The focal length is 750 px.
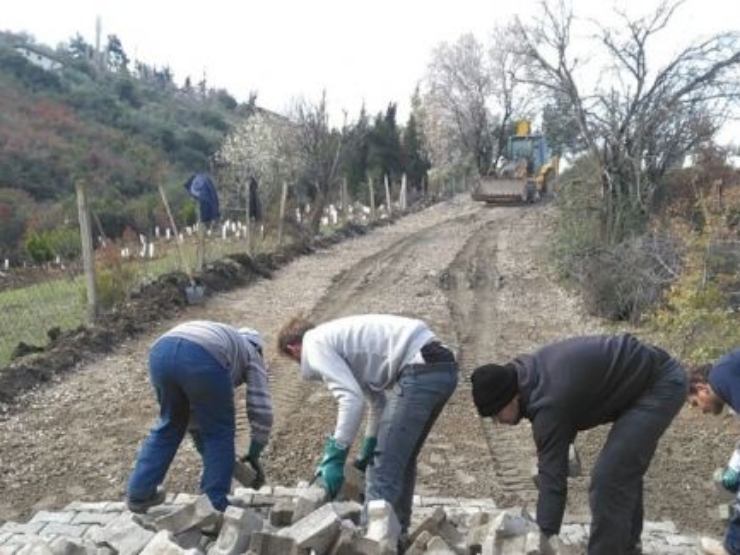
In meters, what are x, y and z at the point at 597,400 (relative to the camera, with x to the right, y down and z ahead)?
(0.96, 0.52, 3.19)

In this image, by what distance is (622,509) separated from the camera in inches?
130

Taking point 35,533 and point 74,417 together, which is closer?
point 35,533

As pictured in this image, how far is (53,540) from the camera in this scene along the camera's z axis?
128 inches

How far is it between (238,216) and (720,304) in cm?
1684

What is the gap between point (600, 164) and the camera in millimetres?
12761

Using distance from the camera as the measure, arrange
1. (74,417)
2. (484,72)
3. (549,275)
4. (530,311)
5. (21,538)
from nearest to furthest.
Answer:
1. (21,538)
2. (74,417)
3. (530,311)
4. (549,275)
5. (484,72)

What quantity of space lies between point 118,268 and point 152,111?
175ft

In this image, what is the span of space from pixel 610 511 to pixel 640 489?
325mm

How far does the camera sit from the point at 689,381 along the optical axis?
11.9ft

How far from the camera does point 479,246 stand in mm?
16714

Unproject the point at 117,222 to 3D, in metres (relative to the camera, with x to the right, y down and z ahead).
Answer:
(-10.05, -2.17, 29.44)

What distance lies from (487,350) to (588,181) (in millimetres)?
6174

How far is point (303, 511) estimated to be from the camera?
3.65 m

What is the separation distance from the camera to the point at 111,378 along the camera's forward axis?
7.26 metres

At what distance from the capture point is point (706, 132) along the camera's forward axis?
44.2 ft

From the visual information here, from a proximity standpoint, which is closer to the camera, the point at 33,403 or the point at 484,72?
the point at 33,403

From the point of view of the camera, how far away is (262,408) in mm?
4078

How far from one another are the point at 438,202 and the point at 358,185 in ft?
12.9

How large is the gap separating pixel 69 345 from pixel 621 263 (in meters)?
7.02

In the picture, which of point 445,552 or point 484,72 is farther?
point 484,72

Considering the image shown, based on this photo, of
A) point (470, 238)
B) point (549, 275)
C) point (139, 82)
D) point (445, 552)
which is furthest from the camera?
point (139, 82)

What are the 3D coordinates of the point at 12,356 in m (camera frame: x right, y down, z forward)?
(-3.62, 0.80, 7.49)
